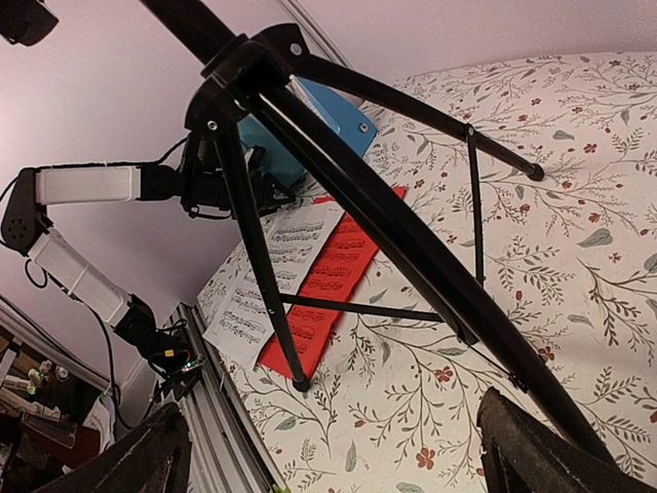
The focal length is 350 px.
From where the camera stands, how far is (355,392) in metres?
0.322

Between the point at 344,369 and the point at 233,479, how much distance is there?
0.194 meters

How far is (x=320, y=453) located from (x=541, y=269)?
26.7cm

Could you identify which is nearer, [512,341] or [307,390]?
[512,341]

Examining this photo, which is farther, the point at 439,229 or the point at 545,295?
the point at 439,229

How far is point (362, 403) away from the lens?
1.013ft

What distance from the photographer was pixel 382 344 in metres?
0.341

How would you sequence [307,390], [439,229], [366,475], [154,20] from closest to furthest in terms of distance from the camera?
[366,475] < [307,390] < [439,229] < [154,20]

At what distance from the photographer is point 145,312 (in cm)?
53.2

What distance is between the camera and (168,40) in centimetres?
64.2

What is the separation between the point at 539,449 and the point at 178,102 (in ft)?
2.714

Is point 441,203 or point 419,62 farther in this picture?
point 419,62

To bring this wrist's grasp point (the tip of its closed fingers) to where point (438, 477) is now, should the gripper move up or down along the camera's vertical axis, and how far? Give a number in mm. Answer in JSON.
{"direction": "down", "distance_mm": 124}

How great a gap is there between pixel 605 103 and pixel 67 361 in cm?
112.1

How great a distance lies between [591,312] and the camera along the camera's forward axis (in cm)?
21.5

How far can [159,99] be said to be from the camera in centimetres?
66.9

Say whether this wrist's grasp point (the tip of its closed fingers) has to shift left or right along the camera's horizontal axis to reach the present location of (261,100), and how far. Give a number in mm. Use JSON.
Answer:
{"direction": "left", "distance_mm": 25}

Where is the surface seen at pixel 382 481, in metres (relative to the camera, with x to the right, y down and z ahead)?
(0.043, 0.195, 0.242)

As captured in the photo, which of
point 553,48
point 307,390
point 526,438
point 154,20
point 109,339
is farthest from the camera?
point 109,339

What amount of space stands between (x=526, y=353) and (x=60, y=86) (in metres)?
0.873

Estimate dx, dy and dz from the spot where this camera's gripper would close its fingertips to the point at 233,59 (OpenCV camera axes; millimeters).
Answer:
(-35, -118, 15)

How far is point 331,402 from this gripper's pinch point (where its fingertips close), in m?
0.263

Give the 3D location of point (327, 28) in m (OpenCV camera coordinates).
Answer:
(-0.005, -0.552, 0.778)

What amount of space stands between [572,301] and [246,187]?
0.256 metres

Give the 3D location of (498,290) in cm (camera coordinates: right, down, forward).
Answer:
(15.2, 4.1, 29.0)

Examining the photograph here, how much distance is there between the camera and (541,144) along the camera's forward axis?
14.01 inches

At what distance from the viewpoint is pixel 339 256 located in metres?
0.484
